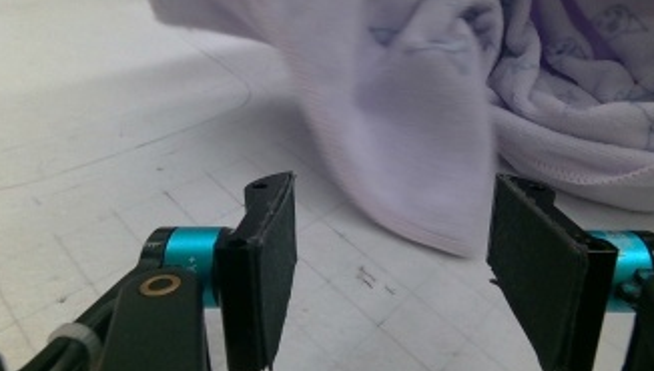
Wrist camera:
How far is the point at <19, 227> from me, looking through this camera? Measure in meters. 0.152 meters
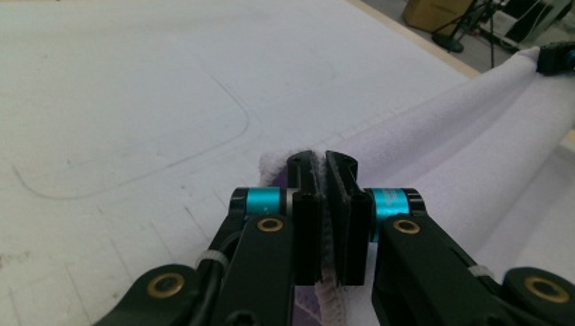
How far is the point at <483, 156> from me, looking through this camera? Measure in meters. 0.212 meters
